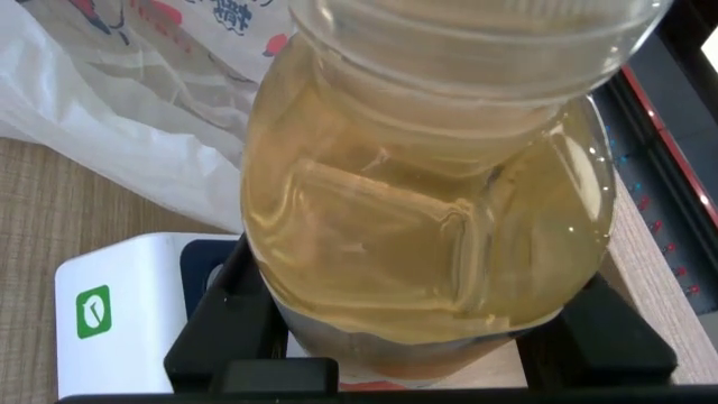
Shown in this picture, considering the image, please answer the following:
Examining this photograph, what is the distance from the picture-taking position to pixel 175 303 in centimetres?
13.8

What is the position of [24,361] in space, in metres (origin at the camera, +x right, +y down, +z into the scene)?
(-0.125, 0.061, 0.135)

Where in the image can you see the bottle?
(426, 225)

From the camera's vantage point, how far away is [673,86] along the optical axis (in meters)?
2.080

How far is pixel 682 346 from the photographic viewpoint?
0.215 metres

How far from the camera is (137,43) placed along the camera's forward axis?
243mm

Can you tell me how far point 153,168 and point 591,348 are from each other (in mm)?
150

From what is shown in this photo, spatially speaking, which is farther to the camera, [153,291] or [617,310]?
[153,291]

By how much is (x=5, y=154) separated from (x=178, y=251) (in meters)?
0.088

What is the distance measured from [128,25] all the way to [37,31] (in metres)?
0.160

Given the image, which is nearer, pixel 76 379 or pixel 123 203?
pixel 76 379

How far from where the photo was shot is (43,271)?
0.493 ft

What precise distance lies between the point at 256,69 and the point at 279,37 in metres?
0.037

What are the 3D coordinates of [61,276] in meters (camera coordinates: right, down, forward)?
(-0.122, 0.031, 0.147)

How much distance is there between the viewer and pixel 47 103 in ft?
0.359

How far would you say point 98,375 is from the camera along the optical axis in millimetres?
133

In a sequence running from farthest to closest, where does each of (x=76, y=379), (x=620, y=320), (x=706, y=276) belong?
(x=706, y=276), (x=76, y=379), (x=620, y=320)

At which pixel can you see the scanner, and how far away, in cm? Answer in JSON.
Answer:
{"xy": [107, 309], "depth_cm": 13.8}

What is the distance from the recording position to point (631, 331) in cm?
7.0
